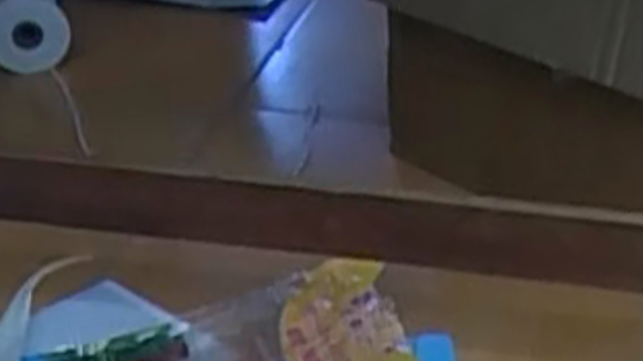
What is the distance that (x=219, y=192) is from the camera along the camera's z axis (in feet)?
2.06

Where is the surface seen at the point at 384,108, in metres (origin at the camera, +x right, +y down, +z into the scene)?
(0.056, -0.065, 1.105)

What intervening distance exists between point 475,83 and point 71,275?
0.35m

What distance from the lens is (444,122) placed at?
104.0 centimetres

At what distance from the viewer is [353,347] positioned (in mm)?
752

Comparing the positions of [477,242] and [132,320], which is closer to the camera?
[477,242]

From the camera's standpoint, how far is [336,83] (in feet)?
3.83

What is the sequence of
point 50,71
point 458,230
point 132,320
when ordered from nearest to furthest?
point 458,230
point 132,320
point 50,71

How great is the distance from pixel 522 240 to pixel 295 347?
0.642ft

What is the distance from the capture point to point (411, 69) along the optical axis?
101.7cm

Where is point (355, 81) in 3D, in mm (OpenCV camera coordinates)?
(32, -92, 1145)

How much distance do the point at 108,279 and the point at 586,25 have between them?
38.9cm

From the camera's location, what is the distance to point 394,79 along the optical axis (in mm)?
1024

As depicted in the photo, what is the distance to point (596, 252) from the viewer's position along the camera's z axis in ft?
2.05

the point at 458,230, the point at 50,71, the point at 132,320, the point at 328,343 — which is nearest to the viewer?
the point at 458,230

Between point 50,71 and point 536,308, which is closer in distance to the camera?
point 536,308

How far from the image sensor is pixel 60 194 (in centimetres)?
67.0

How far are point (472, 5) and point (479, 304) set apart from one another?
0.23 meters

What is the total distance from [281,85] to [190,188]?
0.67 meters

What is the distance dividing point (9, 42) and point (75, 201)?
64.6 centimetres

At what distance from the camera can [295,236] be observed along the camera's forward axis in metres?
0.65

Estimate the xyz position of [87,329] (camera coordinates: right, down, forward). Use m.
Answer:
(-0.163, 0.103, 0.876)
